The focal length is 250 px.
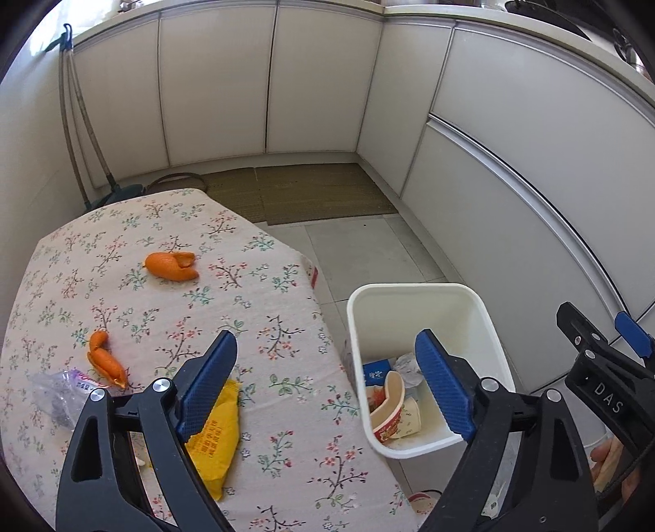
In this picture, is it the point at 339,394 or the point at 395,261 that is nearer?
the point at 339,394

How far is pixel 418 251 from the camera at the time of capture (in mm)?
802

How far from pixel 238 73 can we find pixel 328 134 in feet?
1.513

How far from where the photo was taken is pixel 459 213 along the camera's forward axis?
1.940ft

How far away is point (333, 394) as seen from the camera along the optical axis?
0.777 feet

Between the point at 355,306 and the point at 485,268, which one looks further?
the point at 485,268

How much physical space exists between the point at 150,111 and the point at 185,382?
991 millimetres

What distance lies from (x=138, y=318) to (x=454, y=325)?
480 millimetres

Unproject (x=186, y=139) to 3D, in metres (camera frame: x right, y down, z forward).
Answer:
(-0.531, -0.485, 0.759)

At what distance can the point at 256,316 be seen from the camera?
286 millimetres

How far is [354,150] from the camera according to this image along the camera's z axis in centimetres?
105.2

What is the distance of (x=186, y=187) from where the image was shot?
86.1cm

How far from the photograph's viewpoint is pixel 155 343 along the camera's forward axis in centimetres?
23.6

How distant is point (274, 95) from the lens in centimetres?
75.6

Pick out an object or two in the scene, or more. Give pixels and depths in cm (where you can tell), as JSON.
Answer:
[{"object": "floral tablecloth", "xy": [266, 327], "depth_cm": 27.8}, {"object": "smaller peel", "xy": [107, 360]}, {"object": "white trash bin", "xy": [487, 327], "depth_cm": 31.7}, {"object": "clear plastic wrapper", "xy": [62, 393]}, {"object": "large orange peel", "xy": [172, 266], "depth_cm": 29.0}, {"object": "yellow wrapper", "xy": [217, 442], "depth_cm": 17.7}]

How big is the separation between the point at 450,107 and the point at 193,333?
0.739 meters

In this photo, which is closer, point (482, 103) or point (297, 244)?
point (482, 103)

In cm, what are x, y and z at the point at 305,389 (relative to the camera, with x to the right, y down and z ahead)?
(-2.3, 12.5, 23.8)
